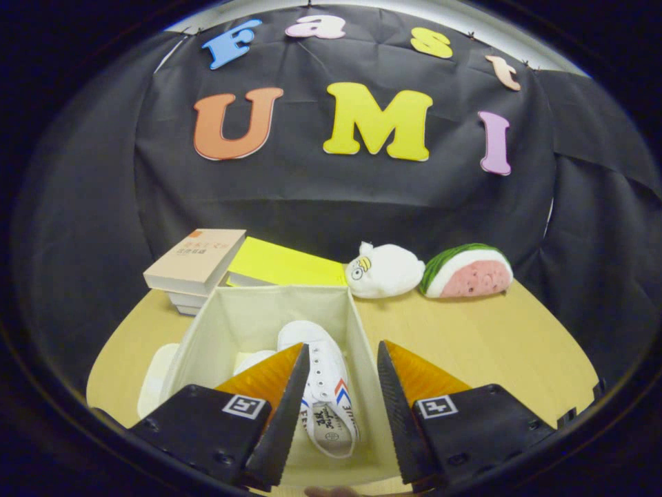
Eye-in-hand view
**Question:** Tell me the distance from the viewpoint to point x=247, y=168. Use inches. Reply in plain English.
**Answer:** Around 24.6in.

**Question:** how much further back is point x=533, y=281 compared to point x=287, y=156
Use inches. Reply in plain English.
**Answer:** 3.9in more distance.

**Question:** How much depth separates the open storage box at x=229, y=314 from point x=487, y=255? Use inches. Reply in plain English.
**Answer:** Roughly 6.6in.

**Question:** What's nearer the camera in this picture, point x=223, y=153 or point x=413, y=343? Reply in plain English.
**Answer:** It looks like point x=413, y=343 is nearer.

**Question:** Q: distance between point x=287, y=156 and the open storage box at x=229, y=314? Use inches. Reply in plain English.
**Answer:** 21.4in or so.

